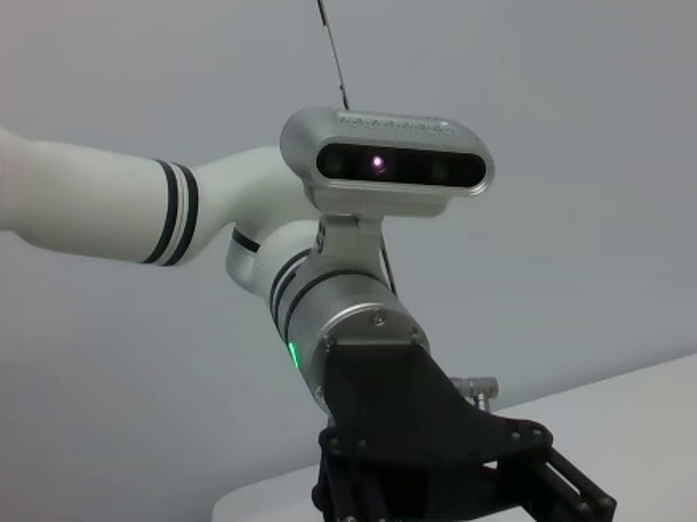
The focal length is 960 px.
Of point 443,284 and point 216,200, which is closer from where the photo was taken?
point 216,200

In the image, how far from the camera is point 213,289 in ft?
2.79

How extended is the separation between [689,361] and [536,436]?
0.52 meters

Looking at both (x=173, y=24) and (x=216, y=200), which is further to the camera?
(x=173, y=24)

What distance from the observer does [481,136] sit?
0.85 metres

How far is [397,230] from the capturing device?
2.815 feet

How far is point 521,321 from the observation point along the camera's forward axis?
0.88m

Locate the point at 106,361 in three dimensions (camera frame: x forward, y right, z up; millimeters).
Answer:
(851, -207, -86)

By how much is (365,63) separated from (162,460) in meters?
0.39

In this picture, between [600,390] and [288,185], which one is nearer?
[288,185]

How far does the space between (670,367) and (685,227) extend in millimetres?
129

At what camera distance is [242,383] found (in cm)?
86.2

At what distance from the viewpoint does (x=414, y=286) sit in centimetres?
86.6

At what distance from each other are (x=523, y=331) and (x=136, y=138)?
381 mm

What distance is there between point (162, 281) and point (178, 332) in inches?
1.84

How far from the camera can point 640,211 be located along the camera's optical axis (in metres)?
0.87

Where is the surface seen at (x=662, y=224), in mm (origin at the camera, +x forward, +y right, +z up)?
(870, 286, 33)

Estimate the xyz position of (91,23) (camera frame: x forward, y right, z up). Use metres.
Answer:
(0.816, -0.212, 0.198)

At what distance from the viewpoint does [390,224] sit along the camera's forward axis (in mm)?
857

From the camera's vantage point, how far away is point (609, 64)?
84.8 cm

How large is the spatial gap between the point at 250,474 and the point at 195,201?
421 mm
